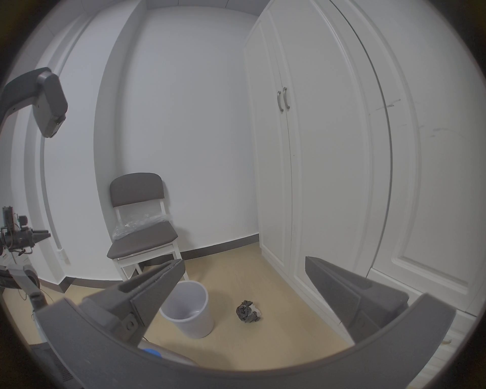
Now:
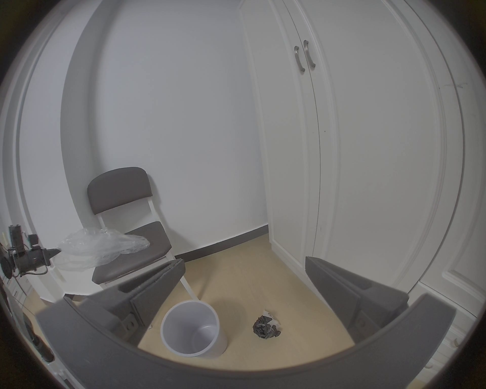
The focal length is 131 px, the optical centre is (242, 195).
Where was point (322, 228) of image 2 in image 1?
[295, 228]
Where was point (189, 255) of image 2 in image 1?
[190, 254]
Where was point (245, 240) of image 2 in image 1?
[239, 246]
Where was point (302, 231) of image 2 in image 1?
[282, 232]
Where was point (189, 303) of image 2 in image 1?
[187, 282]
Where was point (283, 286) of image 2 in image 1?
[268, 284]
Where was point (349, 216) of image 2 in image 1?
[311, 217]
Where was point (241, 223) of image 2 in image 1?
[237, 229]
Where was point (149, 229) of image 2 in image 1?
[159, 224]
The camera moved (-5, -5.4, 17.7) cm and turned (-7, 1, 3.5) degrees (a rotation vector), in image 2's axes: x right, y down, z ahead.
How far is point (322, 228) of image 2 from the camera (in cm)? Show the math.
In image 1: (295, 228)
Lens distortion: too large to triangulate
Estimated depth ≈ 44.3 cm
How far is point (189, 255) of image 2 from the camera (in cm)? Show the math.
In image 1: (190, 254)
Lens distortion: too large to triangulate
Estimated depth ≈ 94.3 cm
